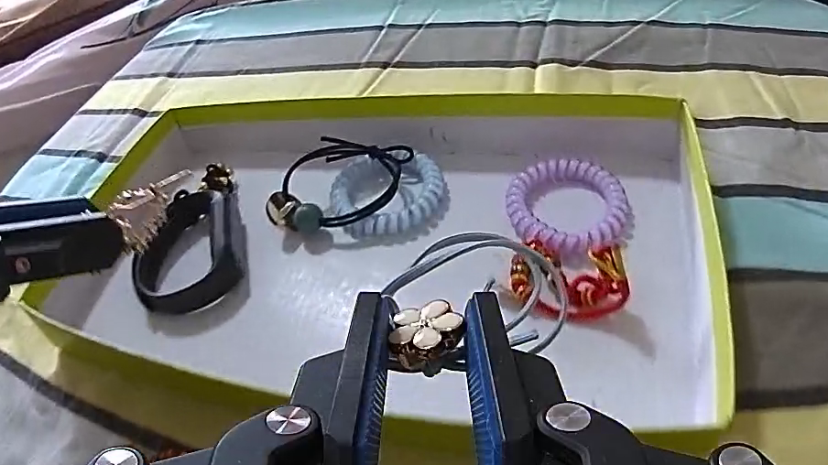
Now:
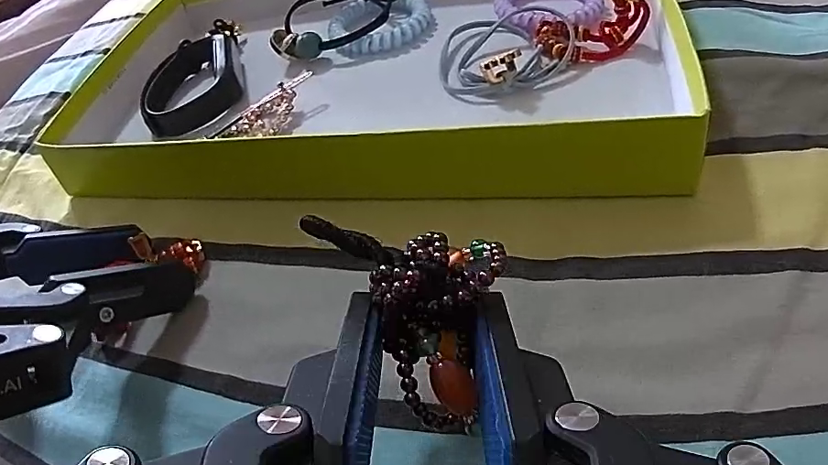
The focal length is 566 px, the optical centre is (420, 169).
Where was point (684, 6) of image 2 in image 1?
[721, 194]
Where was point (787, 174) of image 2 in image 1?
[801, 435]
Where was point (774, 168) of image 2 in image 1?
[790, 428]
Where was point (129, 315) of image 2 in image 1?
out of view
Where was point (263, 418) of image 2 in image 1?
on the gripper
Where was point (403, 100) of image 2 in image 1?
hidden
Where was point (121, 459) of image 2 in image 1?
on the gripper
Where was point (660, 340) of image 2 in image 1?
out of view
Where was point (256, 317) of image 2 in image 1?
out of view
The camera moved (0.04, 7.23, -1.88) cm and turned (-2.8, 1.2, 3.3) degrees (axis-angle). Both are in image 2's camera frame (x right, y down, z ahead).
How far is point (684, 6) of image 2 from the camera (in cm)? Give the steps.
Match in image 1: (721, 194)
Lens distortion: too large to triangulate
Estimated depth ≈ 24.7 cm
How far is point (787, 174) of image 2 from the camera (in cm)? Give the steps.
Match in image 1: (801, 435)
Lens distortion: too large to triangulate
Estimated depth ≈ 16.4 cm
